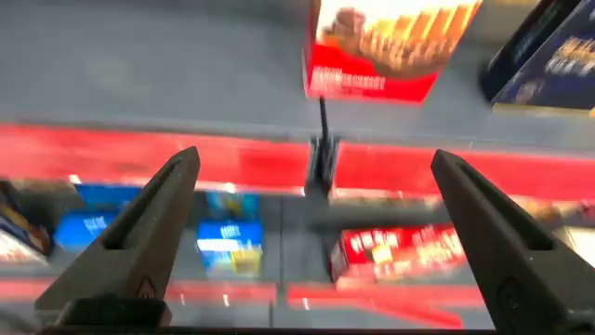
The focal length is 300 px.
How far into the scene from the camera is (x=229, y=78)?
255 mm

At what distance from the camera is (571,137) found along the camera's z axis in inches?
10.20

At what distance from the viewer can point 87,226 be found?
446 mm

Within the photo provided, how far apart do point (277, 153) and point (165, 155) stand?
0.09 meters

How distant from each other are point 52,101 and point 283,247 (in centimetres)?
42.6

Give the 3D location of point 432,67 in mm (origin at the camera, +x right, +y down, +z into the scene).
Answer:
(107, -79, 239)

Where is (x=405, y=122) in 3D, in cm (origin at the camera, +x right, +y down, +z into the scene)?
(9.0, -3.7, 25.0)

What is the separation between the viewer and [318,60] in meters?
0.23

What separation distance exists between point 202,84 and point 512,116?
0.880 feet

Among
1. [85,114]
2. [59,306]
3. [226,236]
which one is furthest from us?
[226,236]

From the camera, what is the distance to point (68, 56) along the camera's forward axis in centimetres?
24.6

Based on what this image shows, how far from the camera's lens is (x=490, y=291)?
8.6 cm

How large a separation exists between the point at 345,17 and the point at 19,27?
0.27 m

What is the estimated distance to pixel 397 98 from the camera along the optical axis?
0.26 meters

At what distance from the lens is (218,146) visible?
23.7 centimetres

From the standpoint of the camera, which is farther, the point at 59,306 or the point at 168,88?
the point at 168,88

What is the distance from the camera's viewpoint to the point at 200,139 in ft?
0.76

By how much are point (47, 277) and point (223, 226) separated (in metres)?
0.32

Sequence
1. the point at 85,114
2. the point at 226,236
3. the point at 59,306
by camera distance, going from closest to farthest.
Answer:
the point at 59,306, the point at 85,114, the point at 226,236

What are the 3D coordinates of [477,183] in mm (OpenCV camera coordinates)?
(60, 6, 101)

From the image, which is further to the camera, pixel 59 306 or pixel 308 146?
pixel 308 146

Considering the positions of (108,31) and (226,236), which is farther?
(226,236)

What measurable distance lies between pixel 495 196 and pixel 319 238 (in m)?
0.50
